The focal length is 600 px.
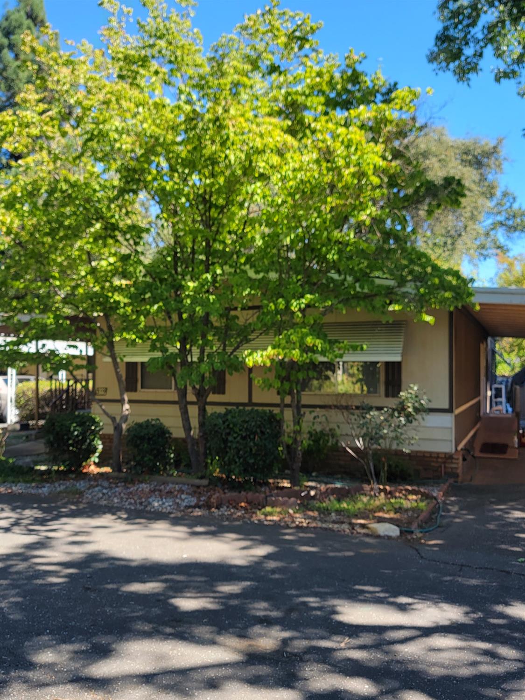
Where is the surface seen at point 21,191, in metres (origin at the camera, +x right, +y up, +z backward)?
(-3.42, 2.25, -8.55)

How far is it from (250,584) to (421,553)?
78.1 inches

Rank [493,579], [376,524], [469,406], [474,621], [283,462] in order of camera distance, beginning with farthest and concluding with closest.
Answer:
[469,406]
[283,462]
[376,524]
[493,579]
[474,621]

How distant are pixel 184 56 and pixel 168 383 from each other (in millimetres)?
6313

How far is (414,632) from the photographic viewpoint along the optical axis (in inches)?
158

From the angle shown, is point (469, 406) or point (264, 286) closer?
point (264, 286)

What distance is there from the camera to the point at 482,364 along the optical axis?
1825 cm

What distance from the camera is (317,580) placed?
506 cm

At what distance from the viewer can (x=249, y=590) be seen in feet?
15.7

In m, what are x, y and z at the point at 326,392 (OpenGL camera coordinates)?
(1.15, -0.76, -10.80)

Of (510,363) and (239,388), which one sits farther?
(510,363)

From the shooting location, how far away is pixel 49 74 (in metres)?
9.21

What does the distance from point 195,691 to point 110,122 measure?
720cm

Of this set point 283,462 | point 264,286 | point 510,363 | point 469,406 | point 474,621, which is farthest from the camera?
point 510,363

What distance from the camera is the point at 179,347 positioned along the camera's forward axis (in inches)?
355

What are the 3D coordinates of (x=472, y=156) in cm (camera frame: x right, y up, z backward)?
(850, 783, -2434)

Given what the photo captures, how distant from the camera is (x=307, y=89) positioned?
7.97m

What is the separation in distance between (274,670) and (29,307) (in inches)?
277

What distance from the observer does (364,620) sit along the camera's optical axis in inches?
165

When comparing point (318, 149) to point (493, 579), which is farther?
point (318, 149)

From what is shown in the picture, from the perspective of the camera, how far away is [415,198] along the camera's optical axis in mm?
8461

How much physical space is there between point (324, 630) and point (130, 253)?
20.2ft

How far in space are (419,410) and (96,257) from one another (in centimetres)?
553
